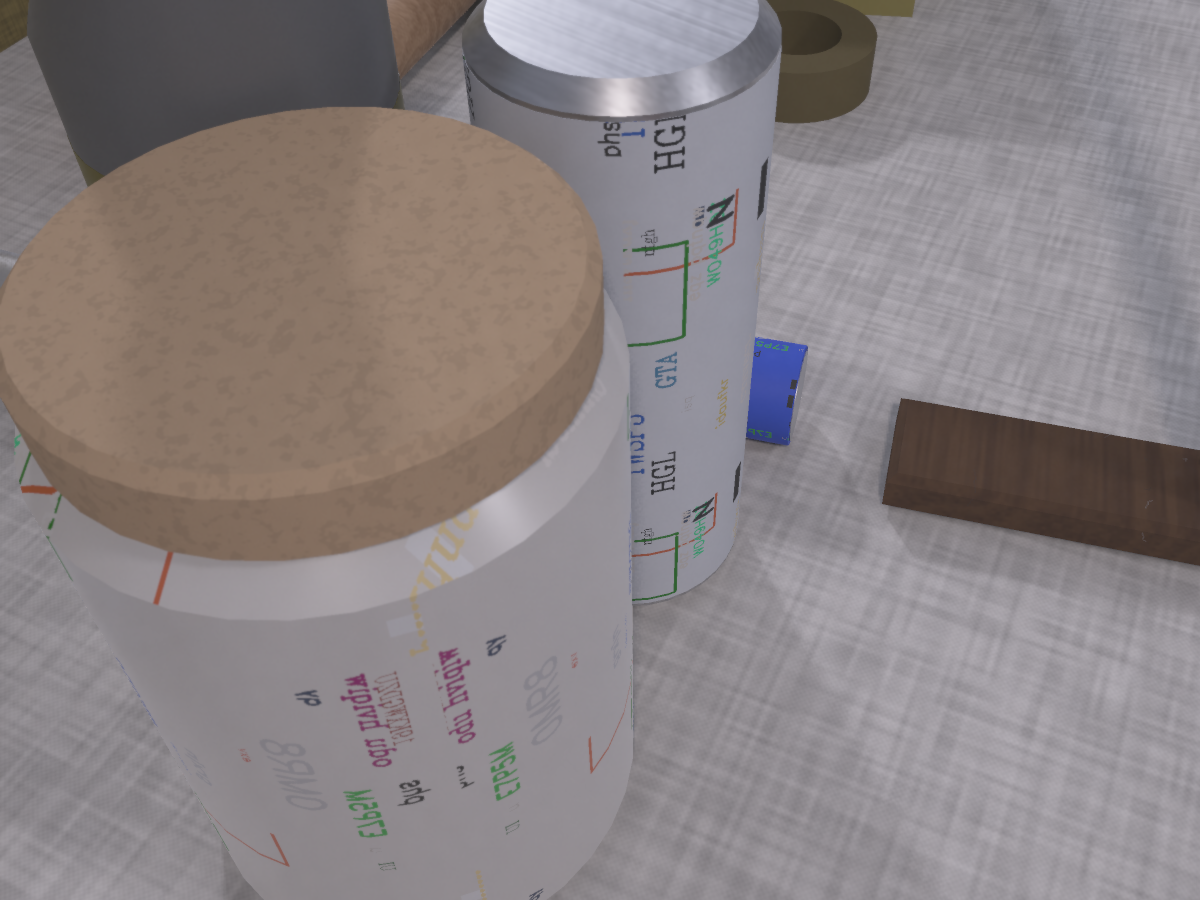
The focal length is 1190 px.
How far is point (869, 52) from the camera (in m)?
0.409
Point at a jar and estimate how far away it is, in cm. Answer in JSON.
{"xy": [346, 492], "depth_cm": 13.3}
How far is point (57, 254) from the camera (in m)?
0.159
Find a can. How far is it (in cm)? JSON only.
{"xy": [664, 223], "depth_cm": 19.5}
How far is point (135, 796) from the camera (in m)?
0.247
